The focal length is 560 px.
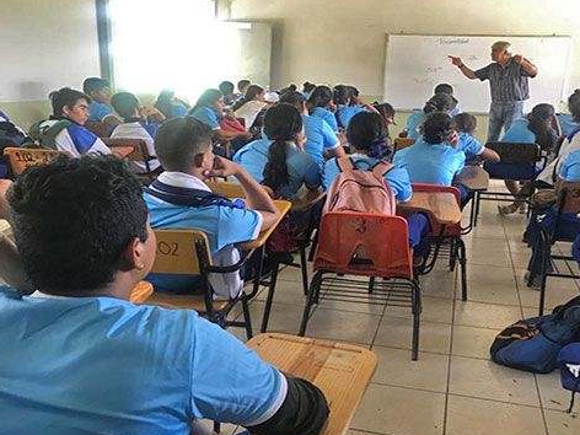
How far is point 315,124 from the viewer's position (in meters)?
4.11

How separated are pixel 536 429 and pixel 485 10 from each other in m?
7.43

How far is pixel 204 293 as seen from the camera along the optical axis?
1.99 metres

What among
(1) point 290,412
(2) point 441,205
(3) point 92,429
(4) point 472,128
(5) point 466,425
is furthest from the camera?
(4) point 472,128

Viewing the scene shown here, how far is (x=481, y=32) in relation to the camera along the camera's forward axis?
8175mm

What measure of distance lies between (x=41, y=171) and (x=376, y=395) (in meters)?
1.80

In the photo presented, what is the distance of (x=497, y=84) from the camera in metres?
6.70

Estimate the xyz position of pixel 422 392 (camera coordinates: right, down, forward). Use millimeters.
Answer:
(551, 730, 2300)

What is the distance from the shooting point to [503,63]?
6.54 meters

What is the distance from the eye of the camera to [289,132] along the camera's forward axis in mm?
3096

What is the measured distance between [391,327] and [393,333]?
7 centimetres

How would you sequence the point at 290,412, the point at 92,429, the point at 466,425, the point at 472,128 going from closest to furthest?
the point at 92,429
the point at 290,412
the point at 466,425
the point at 472,128

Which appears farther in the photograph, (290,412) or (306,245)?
(306,245)

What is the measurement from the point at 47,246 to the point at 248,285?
8.51ft

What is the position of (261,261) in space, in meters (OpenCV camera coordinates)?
(-0.13, 0.19, 2.45)

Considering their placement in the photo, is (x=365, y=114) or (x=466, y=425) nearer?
(x=466, y=425)

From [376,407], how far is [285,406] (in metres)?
1.44

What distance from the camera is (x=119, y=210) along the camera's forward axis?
846 millimetres

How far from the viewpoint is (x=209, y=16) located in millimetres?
9191

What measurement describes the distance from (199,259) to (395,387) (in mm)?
1059

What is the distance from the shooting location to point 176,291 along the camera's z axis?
213cm

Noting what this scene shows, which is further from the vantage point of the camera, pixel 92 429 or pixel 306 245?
pixel 306 245

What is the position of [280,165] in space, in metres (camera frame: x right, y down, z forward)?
(-0.05, -0.29, 3.12)
